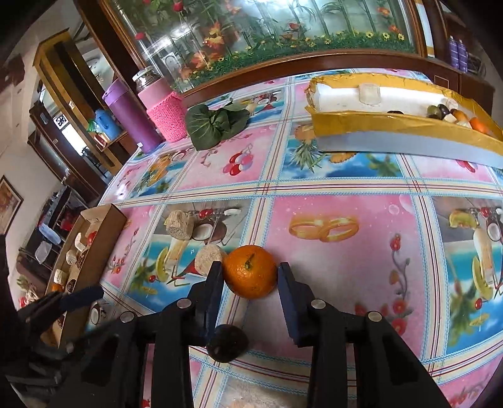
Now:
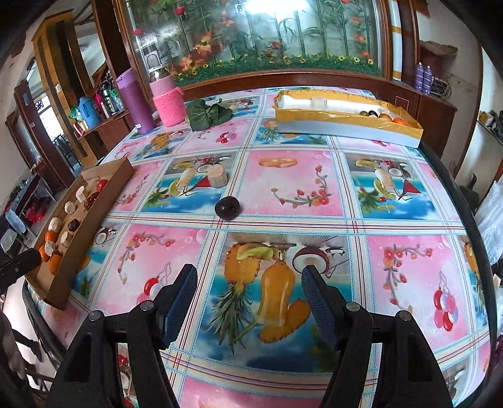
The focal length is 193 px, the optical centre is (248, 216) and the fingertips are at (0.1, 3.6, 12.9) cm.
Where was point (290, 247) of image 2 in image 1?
out of view
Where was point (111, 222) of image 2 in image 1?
[102, 296]
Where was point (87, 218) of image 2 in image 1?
[79, 283]
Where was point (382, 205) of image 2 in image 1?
[475, 318]
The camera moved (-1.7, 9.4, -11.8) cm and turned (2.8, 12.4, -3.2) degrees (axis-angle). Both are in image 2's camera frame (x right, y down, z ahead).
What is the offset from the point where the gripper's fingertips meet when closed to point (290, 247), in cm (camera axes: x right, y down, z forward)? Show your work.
Same point in image 1: out of view, so can't triangulate
Depth ≈ 17.7 cm
Right of the camera = (x - centre x) × depth / focal length = (290 - 248) × 17.7 / 193 = 3.9 cm
Down from the camera = (y - centre y) × depth / focal length = (247 - 216) × 17.7 / 193 = 2.8 cm
Offset = (right, down, depth) - fingertips = (3.9, 2.8, 17.7) - (0.1, 3.6, 12.9) = (3.8, -0.8, 4.8) cm
Between the fingers? no
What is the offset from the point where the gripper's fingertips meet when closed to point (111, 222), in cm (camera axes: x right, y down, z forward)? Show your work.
Same point in image 1: (102, 296)
Lens distortion: too large to triangulate
Depth ≈ 25.1 cm
Right of the camera ≈ -21.9 cm
Down from the camera ≈ 0.9 cm
Offset = (right, down, depth) - fingertips = (-21.9, 0.9, 25.1) - (0.1, 3.6, 12.9) = (-22.0, -2.7, 12.2) cm
Between the fingers? no
